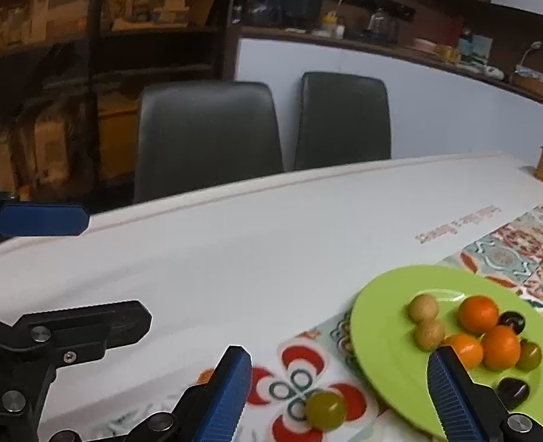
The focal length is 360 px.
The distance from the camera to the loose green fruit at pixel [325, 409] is 20.9 centimeters.
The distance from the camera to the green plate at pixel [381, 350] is 26.5 centimeters.
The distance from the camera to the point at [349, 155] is 119.2 centimeters.
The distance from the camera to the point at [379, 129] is 123.4 centimeters.
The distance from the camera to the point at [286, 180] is 59.2 centimeters.
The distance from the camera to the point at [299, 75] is 110.1 centimeters.
